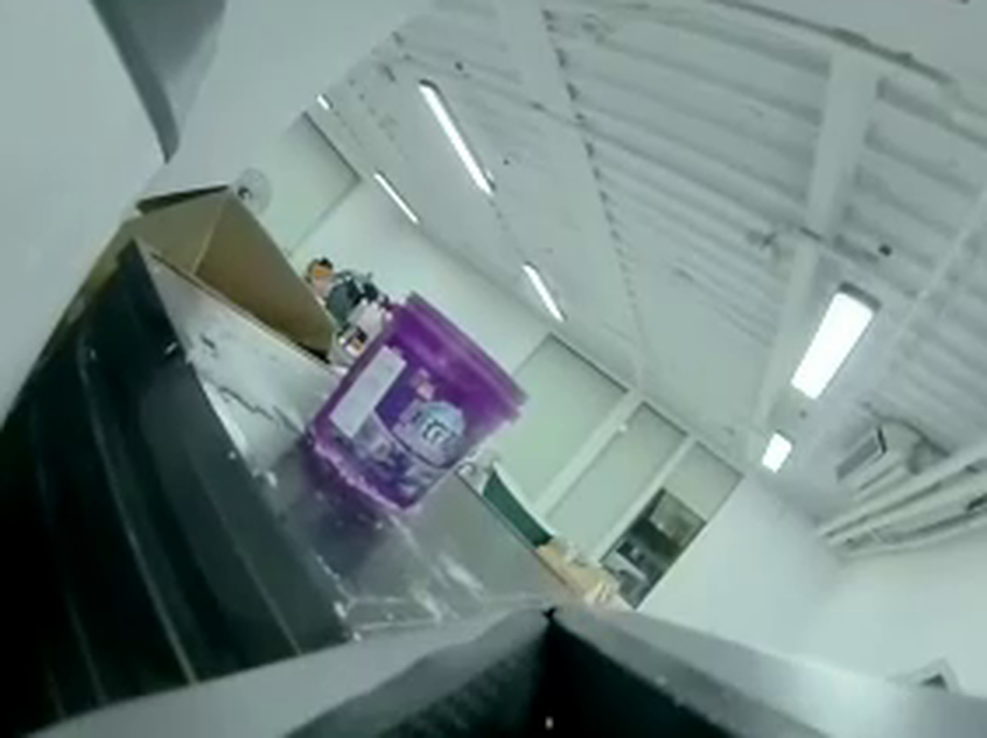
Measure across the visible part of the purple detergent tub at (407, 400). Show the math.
Actual size ~ 13.2 cm
Edges: (350, 368), (458, 464)
Size in pixels = sqrt((458 - 350)**2 + (464 - 368)**2) = 144 px
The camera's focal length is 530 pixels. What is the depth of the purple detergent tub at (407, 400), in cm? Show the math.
Depth = focal length * actual size / size in pixels = 530 * 13.2 / 144 = 48.6 cm
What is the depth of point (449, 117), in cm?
372.1
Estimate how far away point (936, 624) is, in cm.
227.5
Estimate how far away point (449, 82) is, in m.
3.738
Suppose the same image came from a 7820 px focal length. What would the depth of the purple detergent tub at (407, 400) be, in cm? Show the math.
Depth = focal length * actual size / size in pixels = 7820 * 13.2 / 144 = 716.8 cm
